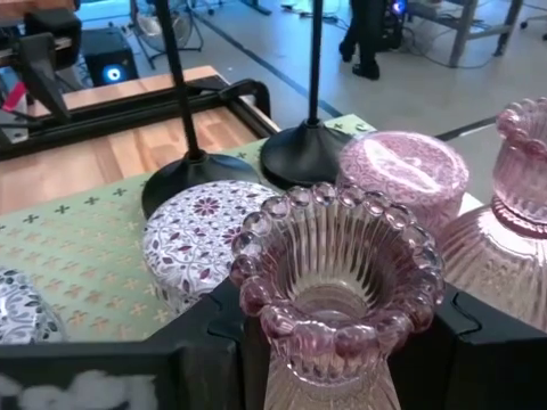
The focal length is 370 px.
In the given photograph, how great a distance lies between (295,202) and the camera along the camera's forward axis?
0.083 m

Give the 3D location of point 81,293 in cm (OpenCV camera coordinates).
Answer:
(-8.9, 4.1, 17.5)

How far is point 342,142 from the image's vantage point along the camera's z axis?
0.232 metres

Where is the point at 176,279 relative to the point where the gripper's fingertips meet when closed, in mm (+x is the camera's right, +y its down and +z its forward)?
(-50, 8, 22)

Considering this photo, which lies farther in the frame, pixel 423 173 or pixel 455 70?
pixel 455 70

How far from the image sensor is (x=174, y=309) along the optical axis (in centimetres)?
14.0

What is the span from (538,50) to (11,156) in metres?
3.963

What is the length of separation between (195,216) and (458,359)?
4.48 inches

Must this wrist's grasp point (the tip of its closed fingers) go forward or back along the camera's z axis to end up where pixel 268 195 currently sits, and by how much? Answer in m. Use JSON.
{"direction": "forward", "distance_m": 0.051}

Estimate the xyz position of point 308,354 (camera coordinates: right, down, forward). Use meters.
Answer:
(0.006, 0.025, 0.062)

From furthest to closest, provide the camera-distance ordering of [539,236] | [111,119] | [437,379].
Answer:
[111,119]
[539,236]
[437,379]

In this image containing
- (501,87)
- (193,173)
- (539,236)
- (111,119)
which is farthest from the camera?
(501,87)

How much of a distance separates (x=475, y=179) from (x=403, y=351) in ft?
6.586

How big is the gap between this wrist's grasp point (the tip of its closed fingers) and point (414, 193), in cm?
6.9

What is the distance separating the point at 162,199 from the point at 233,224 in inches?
2.93

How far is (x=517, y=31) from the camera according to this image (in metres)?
3.515

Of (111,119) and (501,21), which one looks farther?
(501,21)

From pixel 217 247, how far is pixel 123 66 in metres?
2.118

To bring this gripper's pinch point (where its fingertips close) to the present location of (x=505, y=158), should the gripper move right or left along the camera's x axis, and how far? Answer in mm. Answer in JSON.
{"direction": "right", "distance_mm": 51}

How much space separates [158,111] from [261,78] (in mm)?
2369

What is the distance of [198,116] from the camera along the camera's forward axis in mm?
587

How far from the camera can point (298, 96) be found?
100.43 inches

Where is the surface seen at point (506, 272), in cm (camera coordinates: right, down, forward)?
(7.8, 2.3, 11.8)

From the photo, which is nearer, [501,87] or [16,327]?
[16,327]

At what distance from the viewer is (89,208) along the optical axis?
222 mm

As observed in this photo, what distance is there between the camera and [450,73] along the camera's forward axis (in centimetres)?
278.5

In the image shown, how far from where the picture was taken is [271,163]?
231mm
